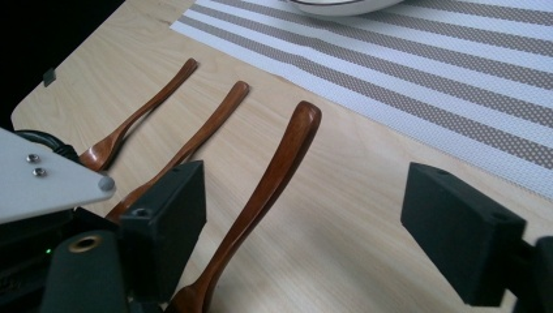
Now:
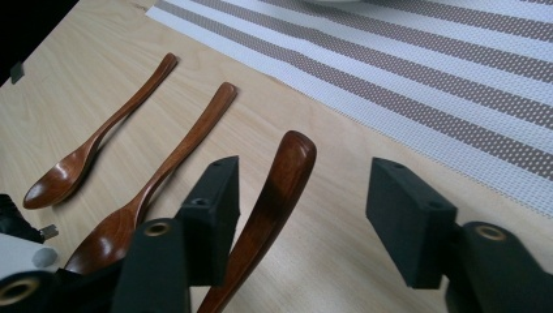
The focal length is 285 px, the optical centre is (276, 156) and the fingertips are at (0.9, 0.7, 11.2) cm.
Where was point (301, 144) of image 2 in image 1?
[310, 109]
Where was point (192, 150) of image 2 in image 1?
[208, 136]
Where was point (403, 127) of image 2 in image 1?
[398, 118]
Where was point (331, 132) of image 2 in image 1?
[329, 119]
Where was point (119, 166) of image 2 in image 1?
[142, 152]
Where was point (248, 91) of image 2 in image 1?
[259, 89]
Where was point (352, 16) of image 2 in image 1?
[351, 28]
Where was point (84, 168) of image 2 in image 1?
[111, 154]
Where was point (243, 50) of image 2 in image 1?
[255, 55]
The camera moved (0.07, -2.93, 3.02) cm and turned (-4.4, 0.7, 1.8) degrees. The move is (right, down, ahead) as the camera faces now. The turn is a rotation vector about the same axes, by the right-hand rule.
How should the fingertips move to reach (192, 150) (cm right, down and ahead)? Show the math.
Match in image 1: (208, 136)
Lens distortion: small
With the camera's turn undone = (208, 136) rotated by (4.4, -0.7, -1.8) degrees = (203, 116)
Parallax in y = 116 - 150 = -34 px
Pixels from centre = 116 - 156 = -40 px
Depth = (focal length * move down - pixels from centre * move ahead) / parallax = (285 * (-2.93) - (-40) * 3.02) / (-34) = (-835.05 - (-120.8)) / (-34) = -714.25 / (-34) = 21.0 cm
Right of the camera = (x - centre x) * depth / focal length = (192 - 276) * 21.0 / 285 = -6.2 cm
Down from the camera = (y - centre y) * depth / focal length = (150 - 156) * 21.0 / 285 = -0.4 cm
Offset = (right, down, depth) - fingertips = (-6.2, -0.4, 21.0) - (0.9, 0.7, 11.2) = (-7.1, -1.1, 9.8) cm
Between the fingers? no
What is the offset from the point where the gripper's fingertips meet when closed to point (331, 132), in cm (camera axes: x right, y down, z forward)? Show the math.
Match in image 1: (329, 119)
Lens distortion: small
With the camera's turn undone = (329, 119) rotated by (4.4, -0.7, -1.8) degrees = (325, 95)
Parallax in y = 95 - 132 = -37 px
Pixels from centre = 95 - 156 = -61 px
Depth = (focal length * move down - pixels from centre * move ahead) / parallax = (285 * (-2.93) - (-61) * 3.02) / (-37) = (-835.05 - (-184.22)) / (-37) = -650.83 / (-37) = 17.6 cm
Right of the camera = (x - centre x) * depth / focal length = (331 - 276) * 17.6 / 285 = 3.4 cm
Down from the camera = (y - centre y) * depth / focal length = (132 - 156) * 17.6 / 285 = -1.5 cm
Offset = (right, down, depth) - fingertips = (3.4, -1.5, 17.6) - (0.9, 0.7, 11.2) = (2.5, -2.2, 6.4) cm
Between the fingers? no
